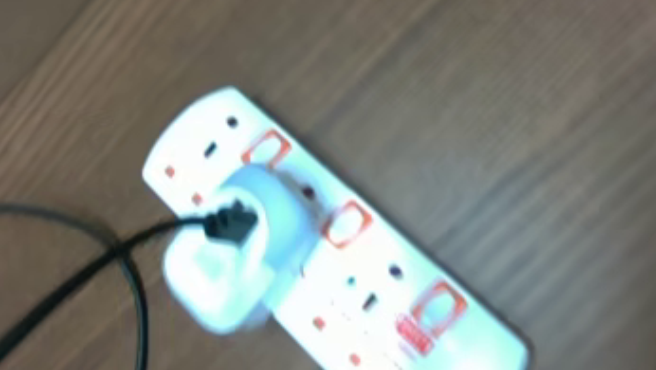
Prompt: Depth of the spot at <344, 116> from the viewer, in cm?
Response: 30.9

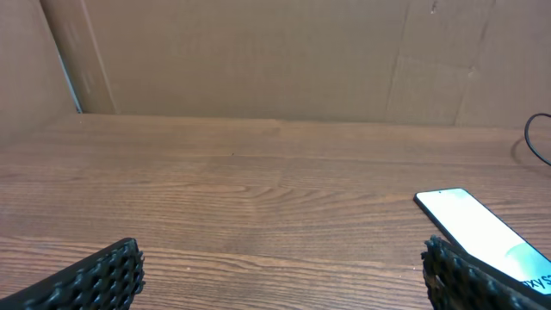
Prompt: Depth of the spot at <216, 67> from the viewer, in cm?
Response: 60.6

